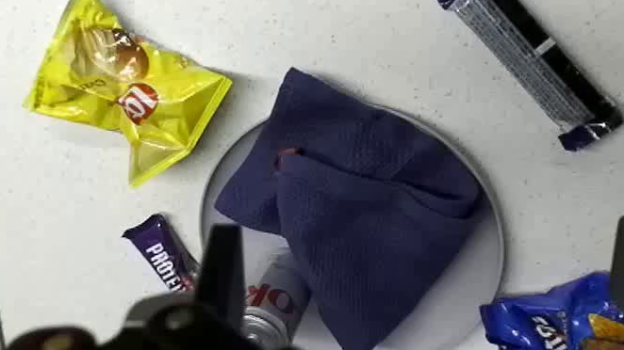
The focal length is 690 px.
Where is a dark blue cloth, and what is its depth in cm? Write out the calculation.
Pixel: (350, 183)
Edge pixels: (258, 140), (435, 281)
Apparent size = sqrt((435 - 258)^2 + (281 - 140)^2) = 226 px
Actual size: about 18.8 cm
Depth = focal length * actual size / apparent size = 690 * 18.8 / 226 = 57.4 cm
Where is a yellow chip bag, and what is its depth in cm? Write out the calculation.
Pixel: (115, 85)
Edge pixels: (48, 47), (196, 142)
Apparent size = sqrt((196 - 48)^2 + (142 - 47)^2) = 176 px
Actual size: about 14.6 cm
Depth = focal length * actual size / apparent size = 690 * 14.6 / 176 = 57.2 cm
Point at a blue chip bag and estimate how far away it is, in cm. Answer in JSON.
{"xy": [563, 334], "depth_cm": 55.3}
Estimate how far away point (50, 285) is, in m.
0.71
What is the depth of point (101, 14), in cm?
55.6
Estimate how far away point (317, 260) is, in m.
0.57
